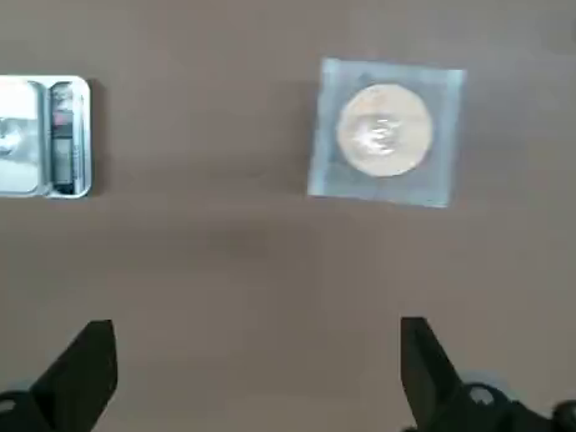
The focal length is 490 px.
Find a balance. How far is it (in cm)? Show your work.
Pixel: (64, 136)
Endpoints: (8, 75), (8, 196)
Size in the image = 196 - 75 = 121 px
True size ~ 14.7 cm
Depth = focal length * true size / size in the image = 490 * 14.7 / 121 = 59.5 cm
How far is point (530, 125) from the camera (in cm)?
53.6
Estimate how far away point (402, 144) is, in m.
0.43
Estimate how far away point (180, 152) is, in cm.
59.0
